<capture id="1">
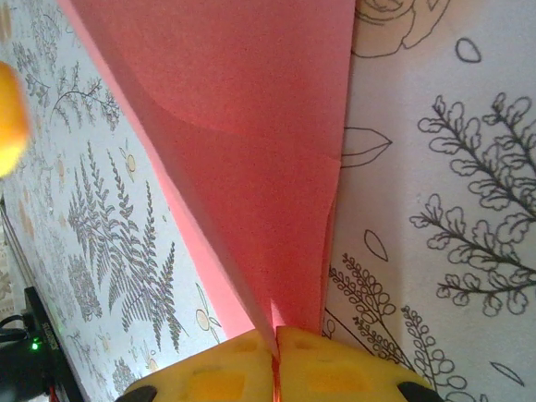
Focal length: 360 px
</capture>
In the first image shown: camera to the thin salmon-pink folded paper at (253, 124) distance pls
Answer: Maybe 3.2 inches.
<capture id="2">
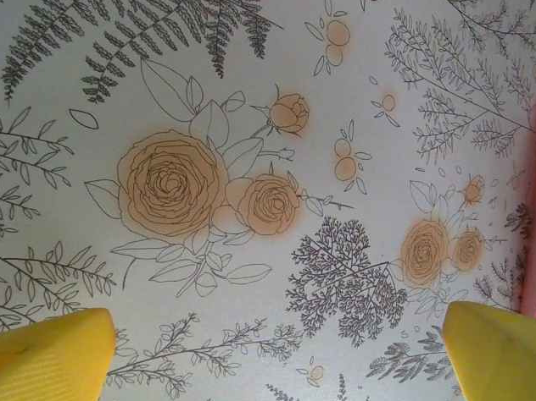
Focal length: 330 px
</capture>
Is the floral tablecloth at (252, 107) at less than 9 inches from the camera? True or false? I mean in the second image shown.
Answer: true
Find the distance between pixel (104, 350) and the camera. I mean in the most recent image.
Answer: Maybe 3.6 inches.
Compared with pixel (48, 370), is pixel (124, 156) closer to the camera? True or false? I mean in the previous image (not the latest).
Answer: true
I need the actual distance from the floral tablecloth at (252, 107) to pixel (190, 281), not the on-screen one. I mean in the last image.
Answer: About 2.9 inches, straight-line.
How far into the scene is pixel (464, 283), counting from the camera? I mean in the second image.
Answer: The depth is 8.3 inches.
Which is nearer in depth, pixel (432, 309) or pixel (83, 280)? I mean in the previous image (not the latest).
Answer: The nearer one is pixel (432, 309).
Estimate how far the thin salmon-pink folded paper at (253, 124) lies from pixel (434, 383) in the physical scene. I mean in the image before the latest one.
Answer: Straight line: 2.5 inches.
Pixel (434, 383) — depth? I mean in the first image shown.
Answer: Approximately 2.6 inches.
